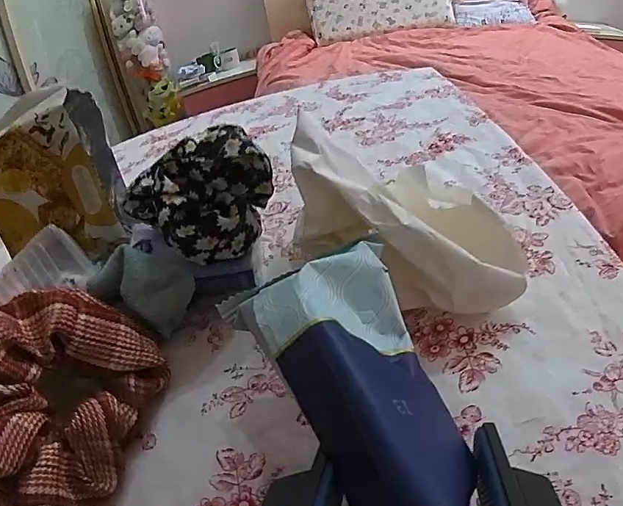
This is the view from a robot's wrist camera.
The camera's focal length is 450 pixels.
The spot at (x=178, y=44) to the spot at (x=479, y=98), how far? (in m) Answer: 1.810
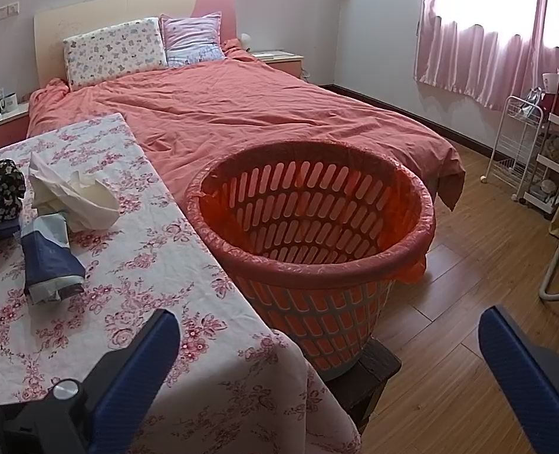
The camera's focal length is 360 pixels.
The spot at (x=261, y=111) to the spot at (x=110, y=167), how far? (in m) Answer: 1.053
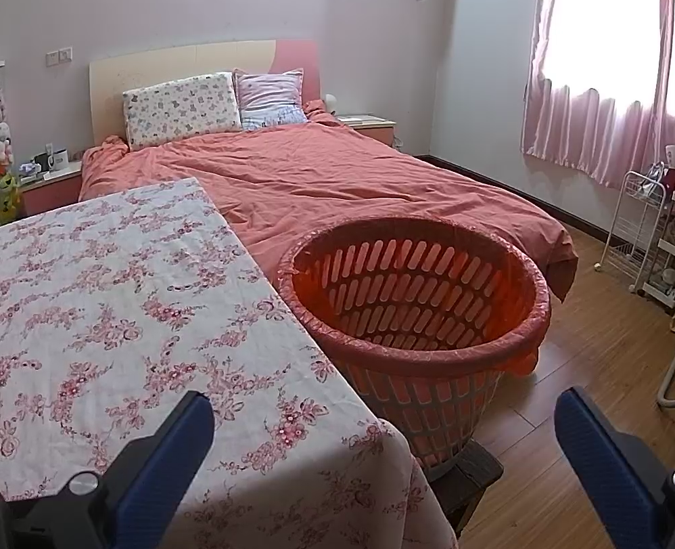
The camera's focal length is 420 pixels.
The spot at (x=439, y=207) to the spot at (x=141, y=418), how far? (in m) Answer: 1.097
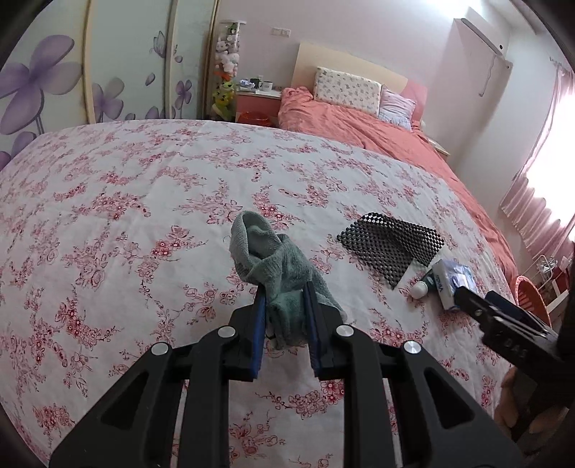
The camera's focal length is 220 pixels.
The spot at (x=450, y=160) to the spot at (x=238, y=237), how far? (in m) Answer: 3.470
